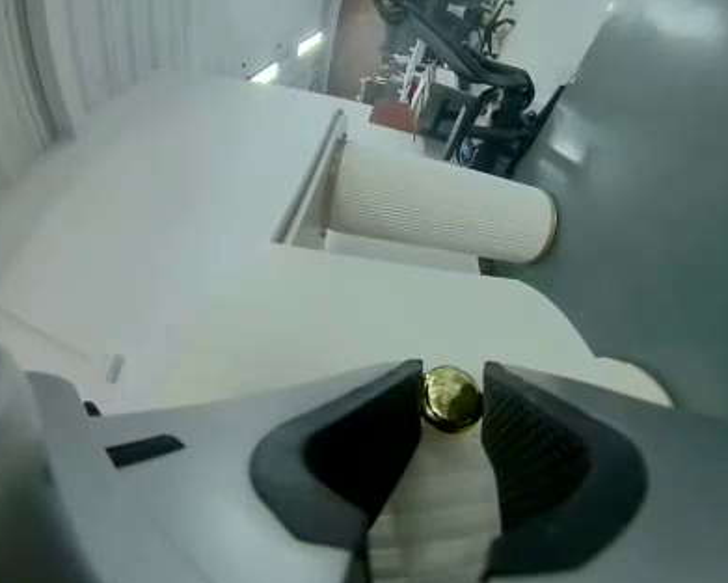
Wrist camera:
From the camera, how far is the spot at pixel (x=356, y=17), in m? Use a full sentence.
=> The range from the camera to the spot at pixel (x=356, y=17) is 3.887 metres.
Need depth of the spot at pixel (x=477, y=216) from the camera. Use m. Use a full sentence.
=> The spot at pixel (x=477, y=216) sits 0.743 metres from the camera.
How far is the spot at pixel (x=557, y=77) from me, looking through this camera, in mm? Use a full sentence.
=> The camera sees the spot at pixel (x=557, y=77) at a depth of 903 millimetres.
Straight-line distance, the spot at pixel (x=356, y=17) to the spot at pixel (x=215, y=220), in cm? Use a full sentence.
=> The spot at pixel (x=356, y=17) and the spot at pixel (x=215, y=220) sit about 553.3 centimetres from each other.
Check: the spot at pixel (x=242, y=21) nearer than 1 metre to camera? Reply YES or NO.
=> NO.
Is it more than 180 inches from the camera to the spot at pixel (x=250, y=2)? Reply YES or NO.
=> NO.
